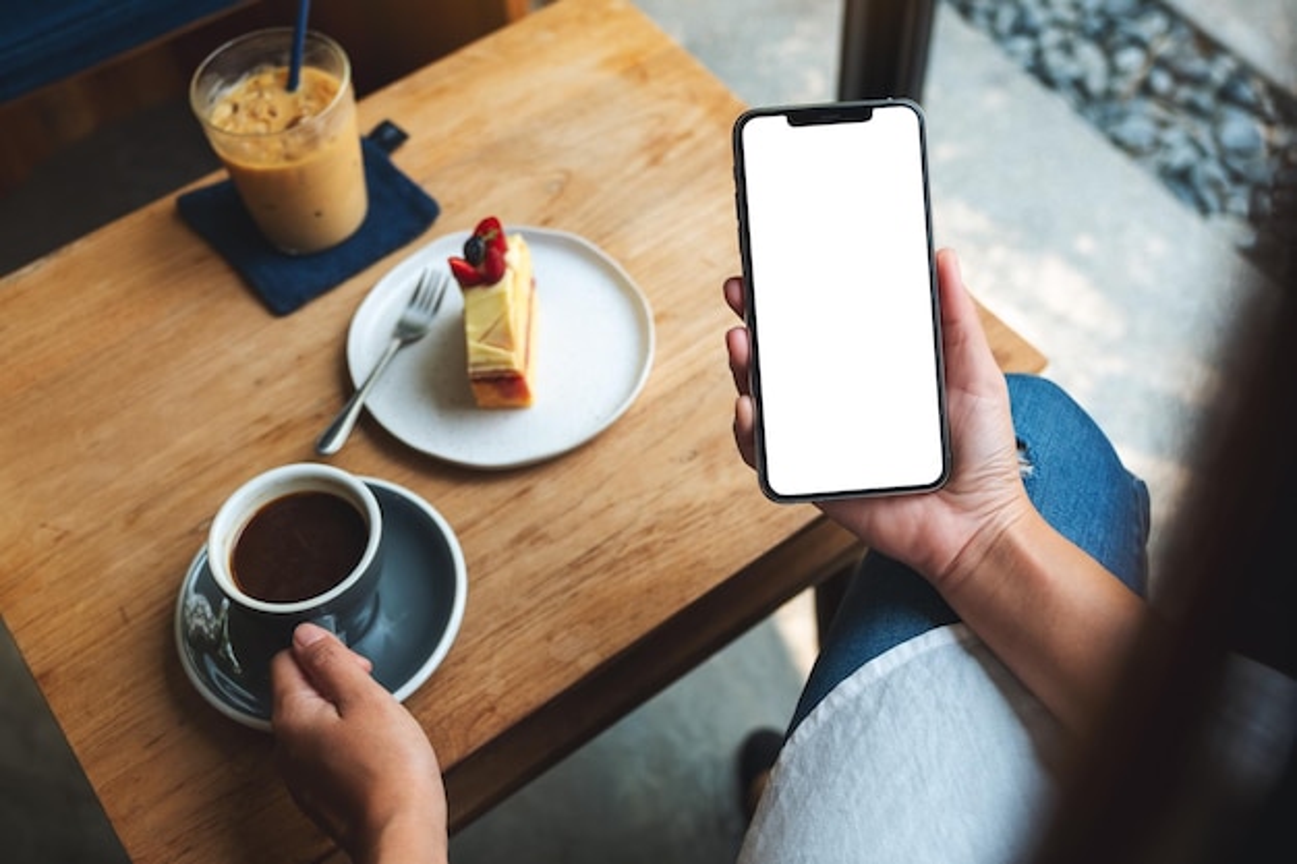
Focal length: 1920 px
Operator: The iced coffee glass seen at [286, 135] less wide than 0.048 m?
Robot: no
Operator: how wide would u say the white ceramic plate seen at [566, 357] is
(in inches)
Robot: 6.1 in
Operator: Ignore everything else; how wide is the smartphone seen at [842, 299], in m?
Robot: 0.086 m
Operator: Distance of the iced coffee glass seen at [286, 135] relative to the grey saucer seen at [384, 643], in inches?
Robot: 10.8 in
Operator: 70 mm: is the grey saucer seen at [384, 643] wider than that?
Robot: yes
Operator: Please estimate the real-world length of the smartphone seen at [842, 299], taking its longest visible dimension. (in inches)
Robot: 7.0 in
